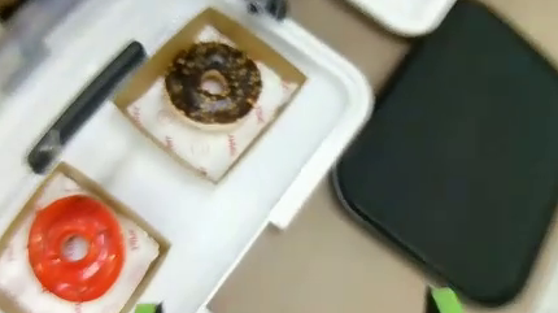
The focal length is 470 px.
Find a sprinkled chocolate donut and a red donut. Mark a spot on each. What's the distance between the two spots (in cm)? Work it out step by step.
Sprinkled chocolate donut: pixel (212, 81), depth ≈ 44.3 cm
Red donut: pixel (75, 220), depth ≈ 38.0 cm
Gap across the image ≈ 16.9 cm
Depth gap = 44.3 − 38.0 = 6.3 cm
Total distance = √(gap across the image² + depth gap²) = √(16.9² + 6.3²) = 18.0 cm
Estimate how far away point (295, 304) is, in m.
0.424
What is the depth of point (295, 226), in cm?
44.5
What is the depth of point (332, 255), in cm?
44.2
